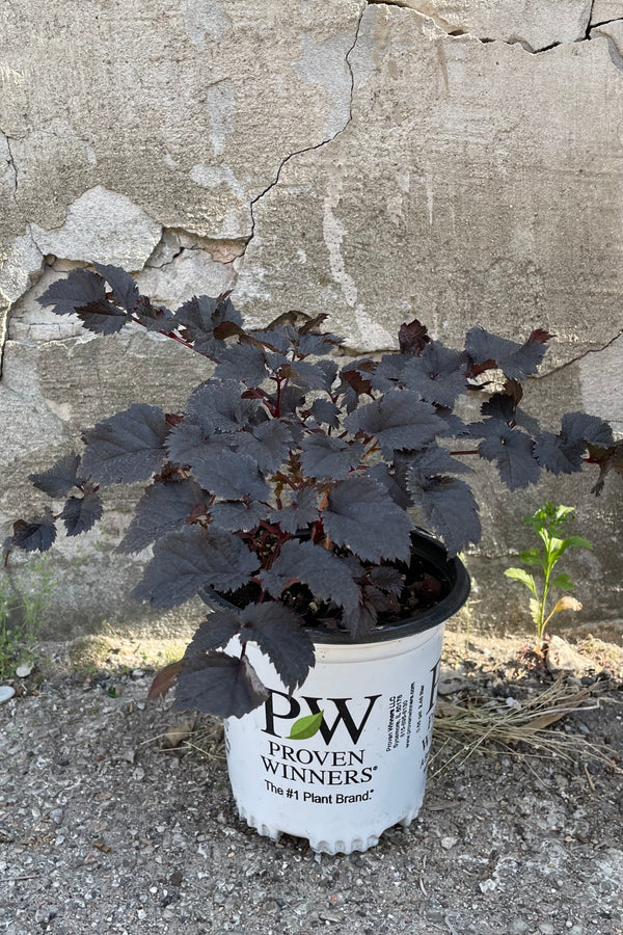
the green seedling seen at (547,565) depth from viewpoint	87.7 centimetres.
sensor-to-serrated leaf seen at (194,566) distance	58.5 centimetres.
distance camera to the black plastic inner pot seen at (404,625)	67.2 centimetres.
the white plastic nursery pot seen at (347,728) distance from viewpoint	69.6 centimetres.
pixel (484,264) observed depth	87.2 centimetres.
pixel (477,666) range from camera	92.7 centimetres.
